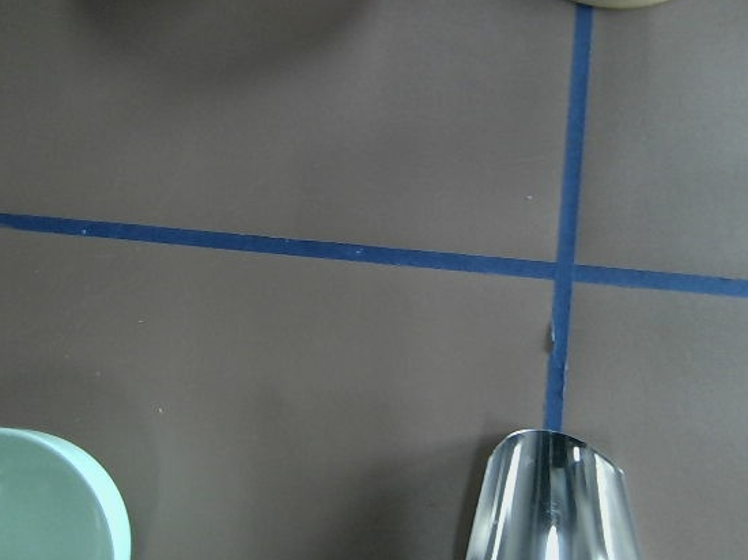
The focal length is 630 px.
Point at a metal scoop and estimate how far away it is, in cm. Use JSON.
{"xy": [552, 522], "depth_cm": 33.0}
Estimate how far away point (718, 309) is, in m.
0.349
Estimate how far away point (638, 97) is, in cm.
36.2
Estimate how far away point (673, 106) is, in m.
0.360
